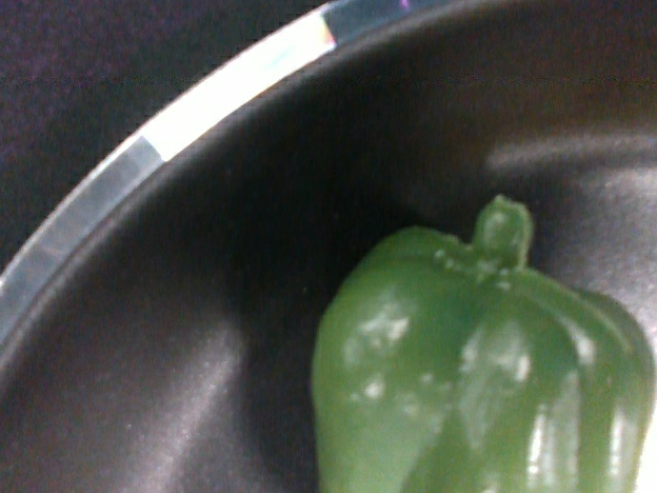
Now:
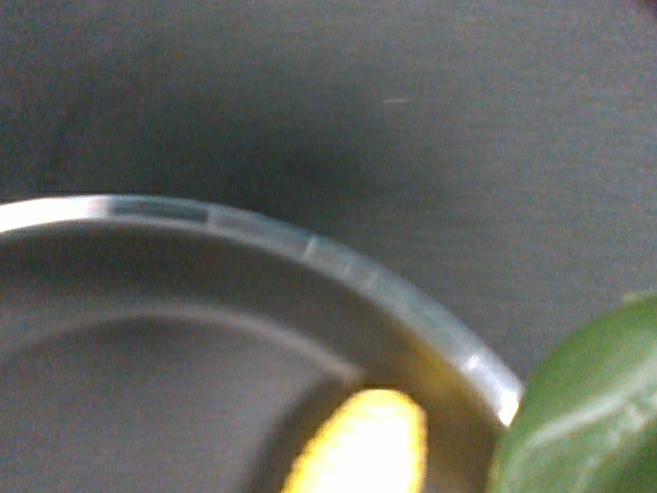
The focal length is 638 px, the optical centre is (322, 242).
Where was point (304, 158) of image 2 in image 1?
out of view
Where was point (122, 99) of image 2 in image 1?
out of view
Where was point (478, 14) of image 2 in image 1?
out of view
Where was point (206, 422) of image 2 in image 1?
out of view
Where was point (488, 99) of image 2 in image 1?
out of view
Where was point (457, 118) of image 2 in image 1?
out of view
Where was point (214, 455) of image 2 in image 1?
out of view
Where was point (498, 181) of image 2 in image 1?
out of view
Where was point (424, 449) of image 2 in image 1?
out of view
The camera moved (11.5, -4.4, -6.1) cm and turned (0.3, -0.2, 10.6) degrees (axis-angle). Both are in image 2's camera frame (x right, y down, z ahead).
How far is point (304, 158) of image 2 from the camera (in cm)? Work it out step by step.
Same point in image 1: out of view, so can't triangulate
Depth ≈ 17.8 cm
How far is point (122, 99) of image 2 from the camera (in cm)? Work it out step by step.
Same point in image 1: out of view, so can't triangulate
Depth ≈ 18.0 cm
